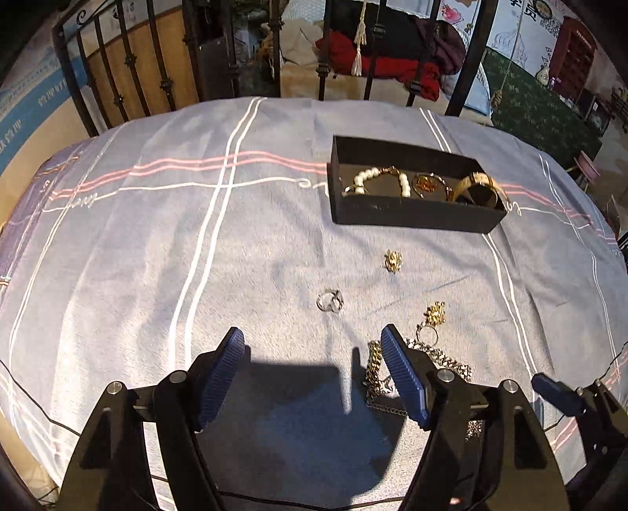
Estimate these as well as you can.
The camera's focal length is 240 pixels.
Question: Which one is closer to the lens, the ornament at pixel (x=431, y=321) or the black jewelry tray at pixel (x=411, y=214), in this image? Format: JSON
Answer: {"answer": "ornament"}

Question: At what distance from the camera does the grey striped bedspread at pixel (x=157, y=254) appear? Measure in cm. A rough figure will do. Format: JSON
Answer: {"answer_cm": 19}

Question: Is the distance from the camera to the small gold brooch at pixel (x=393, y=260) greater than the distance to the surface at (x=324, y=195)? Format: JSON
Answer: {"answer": false}

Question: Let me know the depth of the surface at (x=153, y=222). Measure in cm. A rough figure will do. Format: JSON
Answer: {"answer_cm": 21}

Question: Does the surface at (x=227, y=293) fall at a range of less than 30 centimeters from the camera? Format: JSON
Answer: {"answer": true}

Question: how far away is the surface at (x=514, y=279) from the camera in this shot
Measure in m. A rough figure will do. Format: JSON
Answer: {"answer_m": 0.20}

